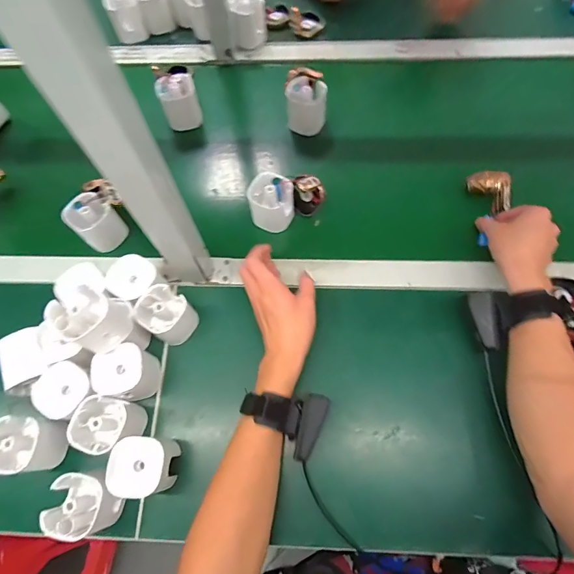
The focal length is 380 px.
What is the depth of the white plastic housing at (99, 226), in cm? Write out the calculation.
Endpoints: (72, 199), (119, 246)
True span ≈ 9.1 cm
Span in the image = √((119 - 72)² + (246 - 199)²) = 66 px
Distance from the camera = focal length · true span / span in the image = 380 · 9.1 / 66 = 52.4 cm
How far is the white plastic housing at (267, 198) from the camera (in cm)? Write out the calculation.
Endpoints: (270, 171), (270, 232)
True span ≈ 8.3 cm
Span in the image = 232 - 171 = 61 px
Distance from the camera = focal length · true span / span in the image = 380 · 8.3 / 61 = 51.7 cm
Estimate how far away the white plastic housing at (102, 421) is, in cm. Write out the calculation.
Endpoints: (67, 425), (147, 424)
True span ≈ 8.7 cm
Span in the image = √((147 - 67)² + (425 - 424)²) = 80 px
Distance from the camera = focal length · true span / span in the image = 380 · 8.7 / 80 = 41.3 cm
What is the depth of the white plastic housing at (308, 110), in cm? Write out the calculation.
Endpoints: (306, 76), (306, 136)
True span ≈ 9.4 cm
Span in the image = 136 - 76 = 60 px
Distance from the camera = focal length · true span / span in the image = 380 · 9.4 / 60 = 59.5 cm
